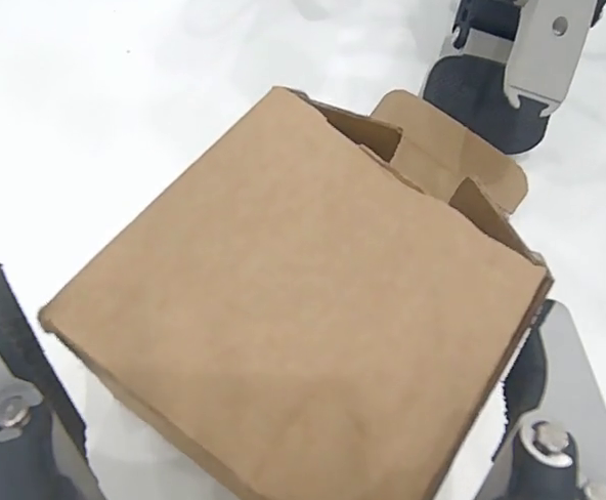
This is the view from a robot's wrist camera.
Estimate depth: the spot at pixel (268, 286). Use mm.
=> 99 millimeters
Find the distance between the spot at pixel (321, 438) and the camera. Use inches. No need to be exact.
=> 3 inches
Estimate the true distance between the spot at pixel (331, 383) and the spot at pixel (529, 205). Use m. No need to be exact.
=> 0.17 meters
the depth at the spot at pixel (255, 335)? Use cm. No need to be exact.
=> 9 centimeters
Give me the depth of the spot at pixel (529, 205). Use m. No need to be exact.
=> 0.23 meters
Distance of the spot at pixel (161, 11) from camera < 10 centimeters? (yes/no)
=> no
